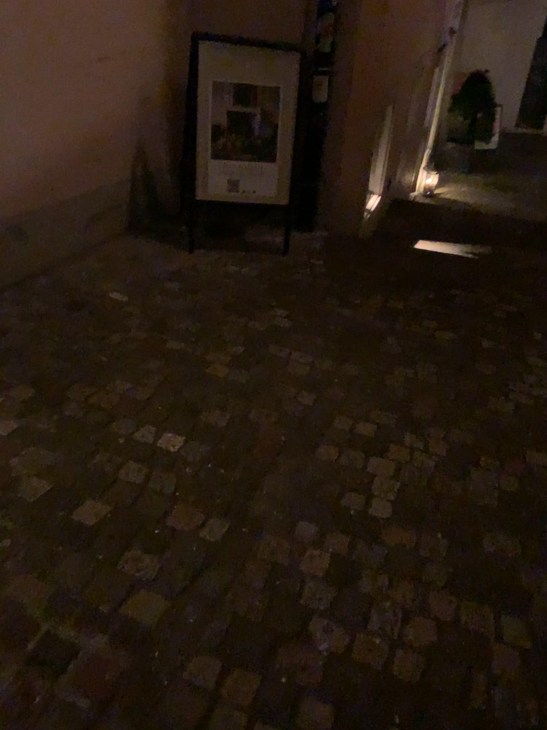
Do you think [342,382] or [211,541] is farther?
[342,382]

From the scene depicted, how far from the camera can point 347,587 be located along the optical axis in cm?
157

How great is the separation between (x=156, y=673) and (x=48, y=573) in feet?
1.30

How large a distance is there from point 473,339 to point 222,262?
1462 mm

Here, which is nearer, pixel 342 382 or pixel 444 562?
pixel 444 562

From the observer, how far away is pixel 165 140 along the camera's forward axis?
373cm

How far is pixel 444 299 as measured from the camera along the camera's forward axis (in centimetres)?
341

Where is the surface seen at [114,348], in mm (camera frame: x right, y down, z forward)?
(-656, -38, 2506)

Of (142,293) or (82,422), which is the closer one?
(82,422)

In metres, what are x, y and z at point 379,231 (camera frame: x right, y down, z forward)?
(0.79, -0.93, 4.46)

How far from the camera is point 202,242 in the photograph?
3.77m

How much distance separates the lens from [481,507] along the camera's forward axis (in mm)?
1877

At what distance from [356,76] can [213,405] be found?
8.50 feet

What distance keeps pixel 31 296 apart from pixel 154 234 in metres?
1.13

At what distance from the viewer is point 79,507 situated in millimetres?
1719

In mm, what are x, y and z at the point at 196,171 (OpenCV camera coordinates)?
(-432, -1060, 3453)

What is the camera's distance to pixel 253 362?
2549mm

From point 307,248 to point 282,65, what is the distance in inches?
42.8

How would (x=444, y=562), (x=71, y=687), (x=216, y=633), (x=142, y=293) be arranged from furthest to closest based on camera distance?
(x=142, y=293) → (x=444, y=562) → (x=216, y=633) → (x=71, y=687)

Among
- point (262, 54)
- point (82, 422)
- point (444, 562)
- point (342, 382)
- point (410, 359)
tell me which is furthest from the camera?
point (262, 54)

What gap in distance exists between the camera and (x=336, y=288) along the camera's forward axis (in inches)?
134

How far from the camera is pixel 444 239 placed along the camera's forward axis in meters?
4.42

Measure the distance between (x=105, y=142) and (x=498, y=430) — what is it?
2.45 m
